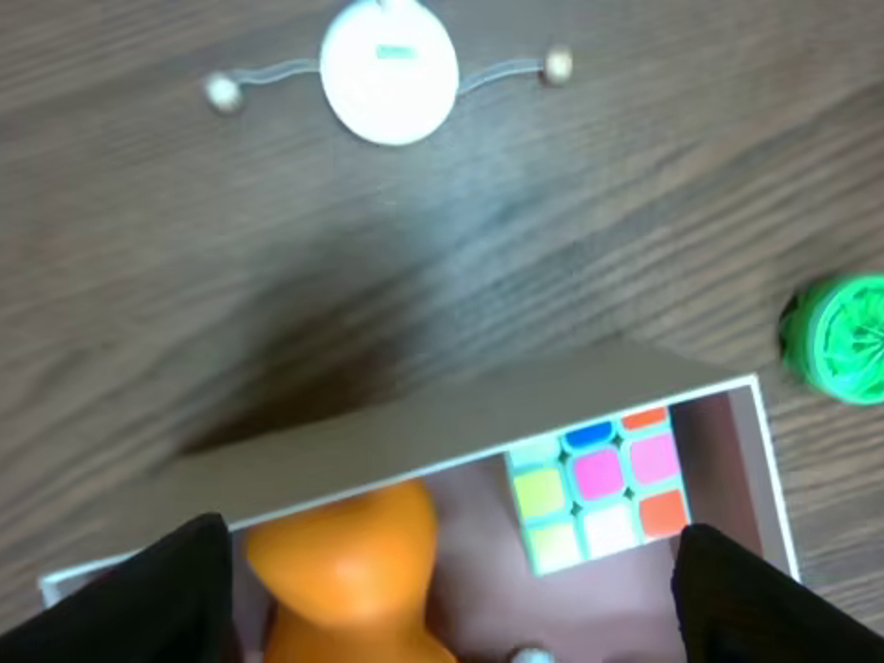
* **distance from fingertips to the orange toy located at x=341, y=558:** 10.3 centimetres.
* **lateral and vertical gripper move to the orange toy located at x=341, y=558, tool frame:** Left: 3.5 centimetres / down: 7.2 centimetres.
